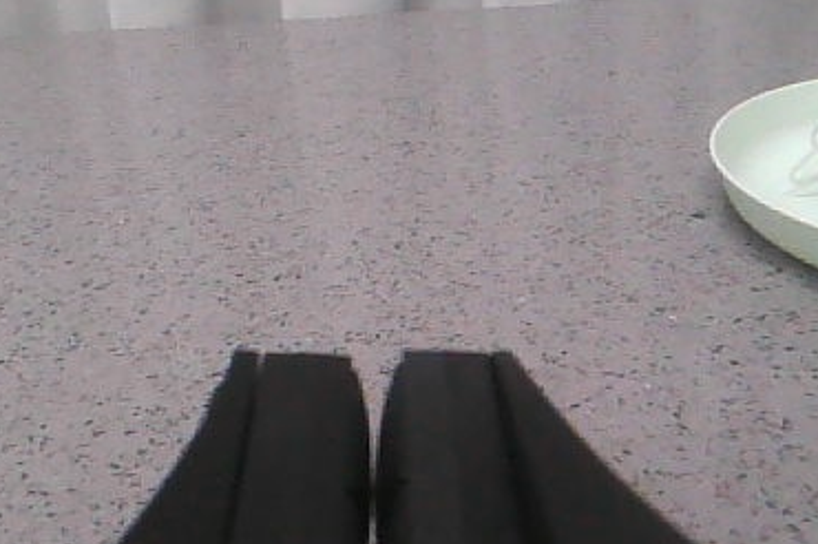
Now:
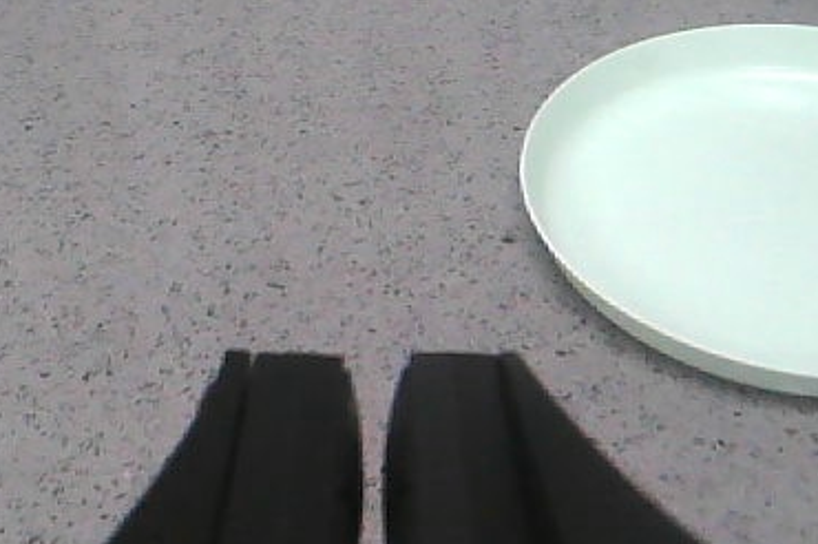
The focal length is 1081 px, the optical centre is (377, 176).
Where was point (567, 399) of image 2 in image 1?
[762, 313]
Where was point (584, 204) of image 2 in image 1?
[780, 189]
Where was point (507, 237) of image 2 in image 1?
[699, 212]
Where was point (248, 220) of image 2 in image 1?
[441, 193]
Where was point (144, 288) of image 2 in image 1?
[339, 228]
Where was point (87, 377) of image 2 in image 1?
[281, 276]
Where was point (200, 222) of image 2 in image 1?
[395, 192]
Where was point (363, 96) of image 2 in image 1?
[556, 127]
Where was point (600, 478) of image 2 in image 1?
on the gripper
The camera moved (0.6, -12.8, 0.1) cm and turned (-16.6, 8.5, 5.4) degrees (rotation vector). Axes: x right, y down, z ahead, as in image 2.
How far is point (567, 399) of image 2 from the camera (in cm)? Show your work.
Match in image 1: (762, 313)
Lens distortion: small
Without the rotation = (762, 313) rotated by (16.6, -8.5, -5.4) degrees = (587, -30)
Parallax in y = -30 - 399 = -429 px
Pixels from centre = -30 - 176 = -206 px
Depth = (focal length * move down - pixels from centre * move ahead) / parallax = (1081 * (-12.8) - (-206) * 0.1) / (-429) = (-13836.8 - (-20.6)) / (-429) = -13816.2 / (-429) = 32.2 cm
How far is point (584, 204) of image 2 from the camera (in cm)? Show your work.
Match in image 1: (780, 189)
Lens distortion: small
Without the rotation = (780, 189) rotated by (16.6, -8.5, -5.4) degrees = (603, -157)
Parallax in y = -157 - 204 = -361 px
Pixels from centre = -157 - 176 = -333 px
Depth = (focal length * move down - pixels from centre * move ahead) / parallax = (1081 * (-12.8) - (-333) * 0.1) / (-361) = (-13836.8 - (-33.3)) / (-361) = -13803.5 / (-361) = 38.2 cm
